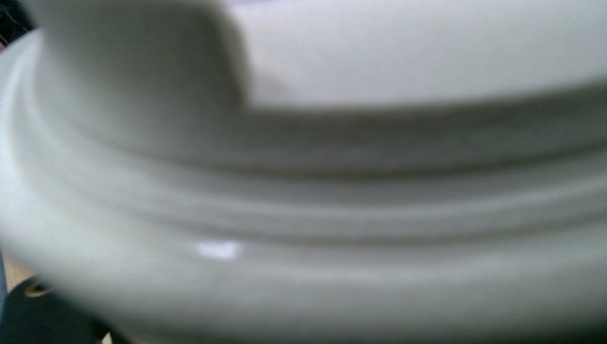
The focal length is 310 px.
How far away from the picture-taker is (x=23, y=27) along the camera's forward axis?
256 mm
